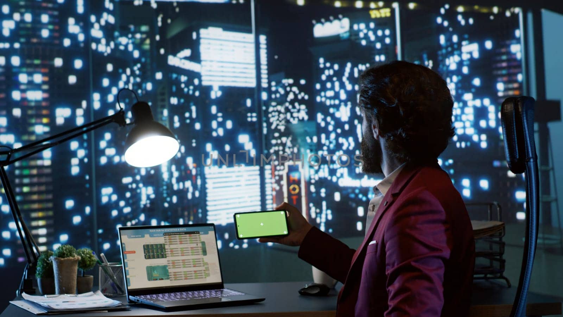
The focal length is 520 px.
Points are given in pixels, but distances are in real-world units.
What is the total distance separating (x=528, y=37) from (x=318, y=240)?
122 inches

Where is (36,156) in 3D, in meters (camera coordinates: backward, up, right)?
(-3.31, 0.01, -1.57)

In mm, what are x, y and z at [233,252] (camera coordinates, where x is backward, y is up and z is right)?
(-3594, -656, -333)

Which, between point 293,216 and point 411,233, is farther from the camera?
point 293,216

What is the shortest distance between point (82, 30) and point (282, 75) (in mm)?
1364

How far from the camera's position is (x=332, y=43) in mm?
3768

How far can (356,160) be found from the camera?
3.65 metres

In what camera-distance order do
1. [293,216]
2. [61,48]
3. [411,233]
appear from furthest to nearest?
[61,48], [293,216], [411,233]

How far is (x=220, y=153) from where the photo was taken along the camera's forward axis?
3555 mm

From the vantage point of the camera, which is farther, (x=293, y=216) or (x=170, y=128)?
(x=170, y=128)

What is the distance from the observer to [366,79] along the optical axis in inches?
46.4

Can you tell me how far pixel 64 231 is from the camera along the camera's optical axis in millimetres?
3363

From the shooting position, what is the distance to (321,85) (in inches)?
146

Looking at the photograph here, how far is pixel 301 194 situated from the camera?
143 inches

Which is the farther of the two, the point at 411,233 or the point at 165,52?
the point at 165,52

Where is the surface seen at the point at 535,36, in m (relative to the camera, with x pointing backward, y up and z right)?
(-3.88, 0.92, 1.91)

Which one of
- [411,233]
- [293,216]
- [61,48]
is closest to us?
[411,233]

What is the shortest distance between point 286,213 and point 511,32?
3.04 m

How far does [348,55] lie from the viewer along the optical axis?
3766 mm

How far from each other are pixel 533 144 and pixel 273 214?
86 centimetres

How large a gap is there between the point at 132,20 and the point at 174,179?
1.11m

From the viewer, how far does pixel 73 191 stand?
3.36 metres

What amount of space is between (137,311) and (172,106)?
2.13 meters
